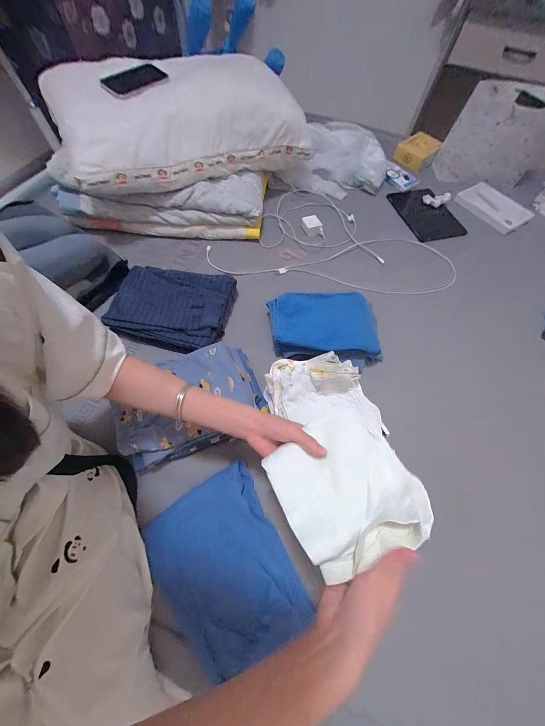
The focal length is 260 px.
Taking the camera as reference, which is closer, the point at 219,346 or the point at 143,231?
the point at 219,346

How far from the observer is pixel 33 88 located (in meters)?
1.219

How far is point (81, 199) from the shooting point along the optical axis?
685 millimetres

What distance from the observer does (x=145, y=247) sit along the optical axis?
75.6 centimetres

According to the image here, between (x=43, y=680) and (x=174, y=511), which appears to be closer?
(x=43, y=680)

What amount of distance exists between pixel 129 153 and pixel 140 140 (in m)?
0.044

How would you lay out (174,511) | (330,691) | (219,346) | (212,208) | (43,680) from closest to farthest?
(330,691)
(43,680)
(174,511)
(219,346)
(212,208)

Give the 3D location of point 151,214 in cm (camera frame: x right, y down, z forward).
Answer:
(-34.0, -41.9, 72.4)

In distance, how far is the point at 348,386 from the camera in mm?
516

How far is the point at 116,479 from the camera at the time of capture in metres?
0.449

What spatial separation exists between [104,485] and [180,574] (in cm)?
18.8

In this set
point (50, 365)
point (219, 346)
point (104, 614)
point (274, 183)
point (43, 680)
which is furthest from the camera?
point (274, 183)

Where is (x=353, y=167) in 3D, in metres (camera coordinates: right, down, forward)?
(0.312, -0.758, 0.995)

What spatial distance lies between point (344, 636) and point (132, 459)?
40.7 centimetres

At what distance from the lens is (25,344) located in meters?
0.231

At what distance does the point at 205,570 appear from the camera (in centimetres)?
40.7

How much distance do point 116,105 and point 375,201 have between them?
2.749 feet

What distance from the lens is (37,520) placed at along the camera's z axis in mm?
353

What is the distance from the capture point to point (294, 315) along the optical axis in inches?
24.28

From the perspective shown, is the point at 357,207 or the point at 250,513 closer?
the point at 250,513

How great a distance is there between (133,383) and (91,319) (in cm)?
9.6

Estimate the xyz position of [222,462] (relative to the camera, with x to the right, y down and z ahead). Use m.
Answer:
(-0.096, 0.193, 0.498)

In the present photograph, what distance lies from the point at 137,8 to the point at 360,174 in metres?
1.582
